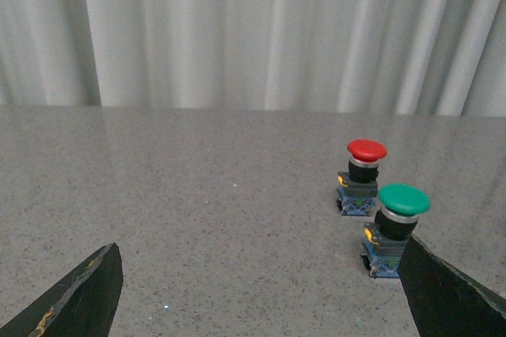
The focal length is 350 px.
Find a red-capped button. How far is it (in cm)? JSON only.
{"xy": [367, 151], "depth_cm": 34.9}
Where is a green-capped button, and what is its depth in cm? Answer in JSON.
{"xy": [404, 199], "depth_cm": 27.0}
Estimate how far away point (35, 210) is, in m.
0.383
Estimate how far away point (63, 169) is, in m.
0.466
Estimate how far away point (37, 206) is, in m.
0.389
